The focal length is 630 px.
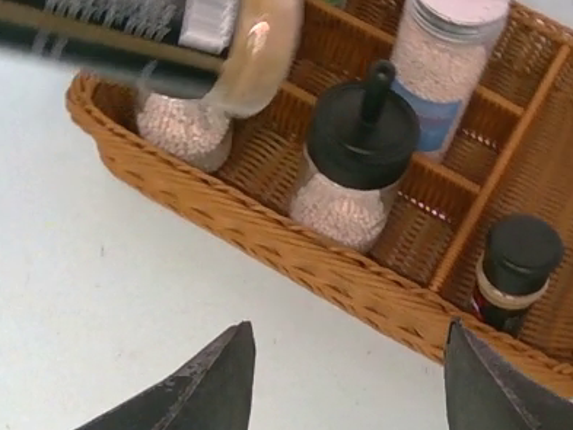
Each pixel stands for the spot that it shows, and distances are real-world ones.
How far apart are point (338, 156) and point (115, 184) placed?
18.9 centimetres

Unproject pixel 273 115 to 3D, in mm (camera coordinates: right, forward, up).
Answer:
(-8, 472, 72)

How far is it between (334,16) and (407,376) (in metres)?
0.27

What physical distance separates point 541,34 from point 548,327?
242 mm

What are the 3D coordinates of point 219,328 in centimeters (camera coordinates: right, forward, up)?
(-4.2, 40.8, -7.4)

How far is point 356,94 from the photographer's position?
1.182 feet

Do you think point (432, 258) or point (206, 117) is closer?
point (206, 117)

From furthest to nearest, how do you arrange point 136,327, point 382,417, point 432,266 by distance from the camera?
point 432,266 → point 136,327 → point 382,417

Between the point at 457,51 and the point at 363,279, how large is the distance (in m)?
0.14

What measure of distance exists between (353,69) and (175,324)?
0.25 m

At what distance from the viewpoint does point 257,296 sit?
0.42m

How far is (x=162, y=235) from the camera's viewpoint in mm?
442

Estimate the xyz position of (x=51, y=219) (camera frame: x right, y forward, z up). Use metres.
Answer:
(-0.157, 0.444, -0.004)

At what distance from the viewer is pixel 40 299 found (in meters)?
0.41

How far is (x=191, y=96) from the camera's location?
0.16 meters

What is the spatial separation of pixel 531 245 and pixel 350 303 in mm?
129

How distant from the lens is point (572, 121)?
0.51 m

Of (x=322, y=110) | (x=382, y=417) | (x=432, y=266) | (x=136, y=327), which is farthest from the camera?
(x=432, y=266)

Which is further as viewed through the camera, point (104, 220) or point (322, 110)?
point (104, 220)

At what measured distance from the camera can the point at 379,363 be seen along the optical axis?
40.0 centimetres

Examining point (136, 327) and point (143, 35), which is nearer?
point (143, 35)

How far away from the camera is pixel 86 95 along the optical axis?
42.2 cm

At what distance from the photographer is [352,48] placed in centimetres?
50.0
